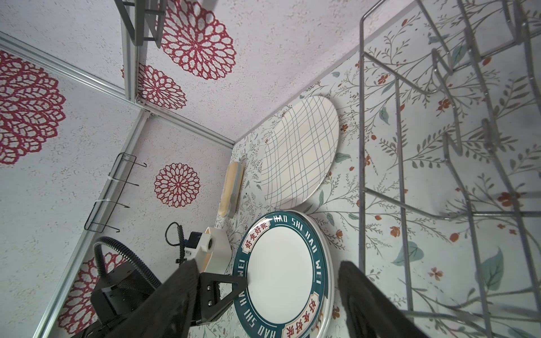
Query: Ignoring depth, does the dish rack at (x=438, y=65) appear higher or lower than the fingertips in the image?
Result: higher
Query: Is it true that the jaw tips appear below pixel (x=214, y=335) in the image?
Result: no
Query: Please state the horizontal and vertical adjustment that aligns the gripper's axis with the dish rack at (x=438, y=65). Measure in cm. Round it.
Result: 23 cm to the right; 9 cm up
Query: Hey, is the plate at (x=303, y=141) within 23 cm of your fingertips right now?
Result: no
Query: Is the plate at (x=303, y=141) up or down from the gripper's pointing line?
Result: down
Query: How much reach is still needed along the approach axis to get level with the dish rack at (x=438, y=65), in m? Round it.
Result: about 0.23 m
